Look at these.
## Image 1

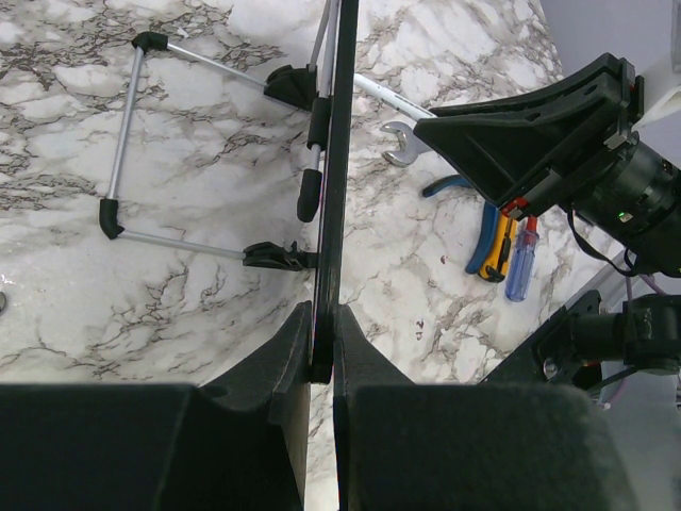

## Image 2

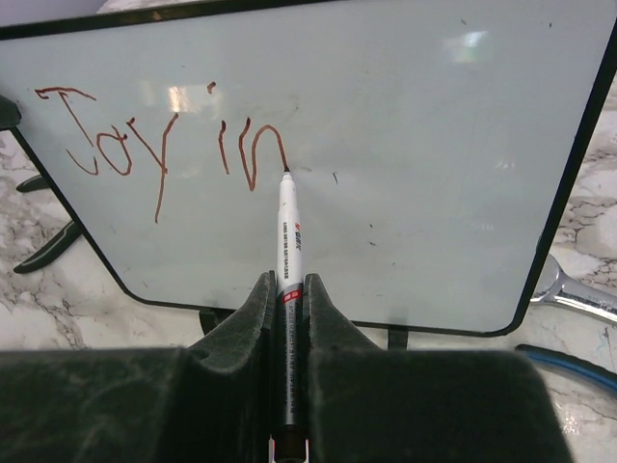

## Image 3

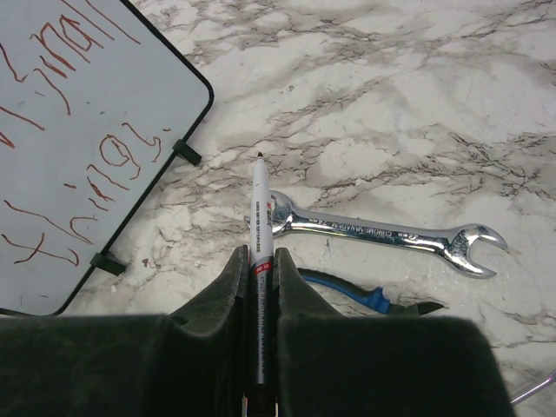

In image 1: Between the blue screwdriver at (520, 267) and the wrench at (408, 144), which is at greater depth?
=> The blue screwdriver.
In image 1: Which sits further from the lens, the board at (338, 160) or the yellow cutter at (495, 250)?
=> The yellow cutter.
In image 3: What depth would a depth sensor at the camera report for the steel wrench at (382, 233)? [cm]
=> Around 30.0 cm.
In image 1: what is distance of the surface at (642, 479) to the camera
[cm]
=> Around 61.0 cm.
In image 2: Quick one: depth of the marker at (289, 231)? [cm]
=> Around 15.5 cm.
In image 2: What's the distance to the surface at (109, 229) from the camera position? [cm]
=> Around 26.1 cm.
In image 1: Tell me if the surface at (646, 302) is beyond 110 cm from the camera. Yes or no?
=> No.
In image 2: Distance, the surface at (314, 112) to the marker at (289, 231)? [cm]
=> Around 5.5 cm.
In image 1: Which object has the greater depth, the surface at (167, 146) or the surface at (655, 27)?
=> The surface at (655, 27).
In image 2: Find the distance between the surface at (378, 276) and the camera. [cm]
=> Around 23.1 cm.
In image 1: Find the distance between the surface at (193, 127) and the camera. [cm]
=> Around 31.4 cm.
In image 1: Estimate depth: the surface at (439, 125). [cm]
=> Around 28.8 cm.
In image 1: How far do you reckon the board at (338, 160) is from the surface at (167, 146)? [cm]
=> Around 22.8 cm.
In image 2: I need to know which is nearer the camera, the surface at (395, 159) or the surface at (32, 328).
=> The surface at (395, 159).
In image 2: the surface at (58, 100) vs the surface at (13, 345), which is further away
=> The surface at (13, 345).
